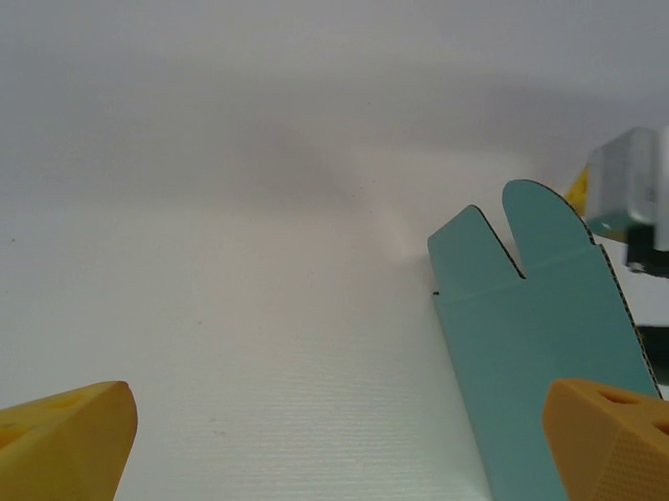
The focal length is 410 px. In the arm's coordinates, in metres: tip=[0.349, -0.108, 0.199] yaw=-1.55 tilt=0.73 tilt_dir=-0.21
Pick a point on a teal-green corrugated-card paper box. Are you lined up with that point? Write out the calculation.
Teal-green corrugated-card paper box: at (537, 326)
Going straight down, the gripper lands at: (282, 371)
Error right in the image ≈ 0.114 m
Error up in the image ≈ 0.025 m
Image right, in the arm's axes = (cos(yaw), sin(yaw)) = (cos(-1.55), sin(-1.55)) = (0.021, -1.000)
Image up, in the arm's axes = (-sin(yaw), cos(yaw)) = (1.000, 0.021)
Move = error right × image right + error up × image up = 0.114 × (0.021, -1.000) + 0.025 × (1.000, 0.021) = (0.027, -0.113) m
New position = tip + move = (0.349, -0.108) + (0.027, -0.113) = (0.376, -0.221) m
Length of the move = √(0.027² + (-0.113)²) = 0.116 m
Lined up (within 0.02 m)? 0.116 ≥ 0.02, so no
